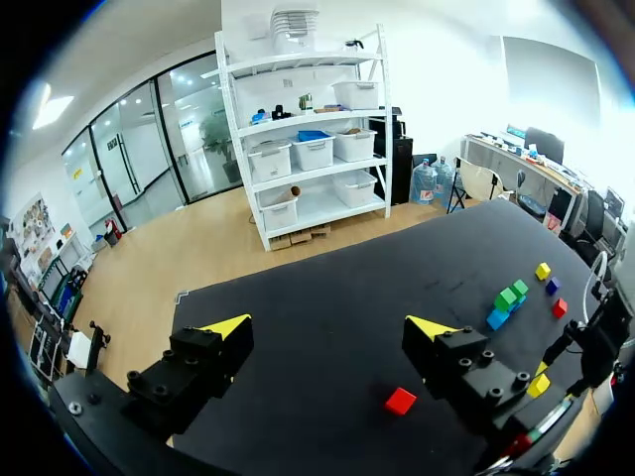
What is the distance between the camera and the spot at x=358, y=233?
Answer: Roughly 67.9 in.
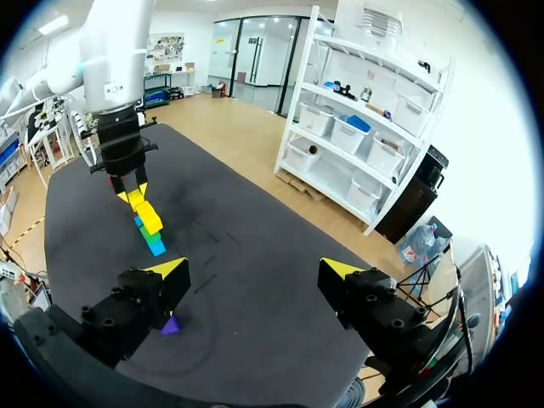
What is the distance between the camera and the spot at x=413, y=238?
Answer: Roughly 46.7 in.
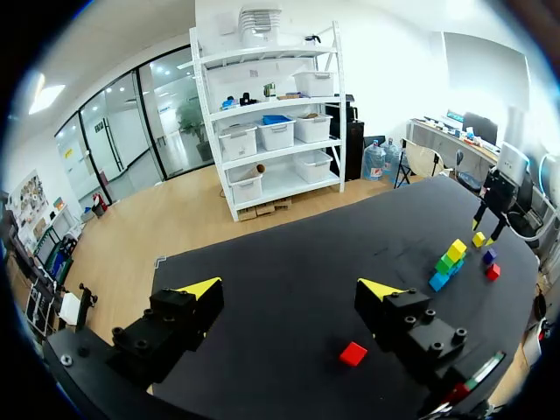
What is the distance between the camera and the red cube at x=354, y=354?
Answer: Roughly 7.6 in.
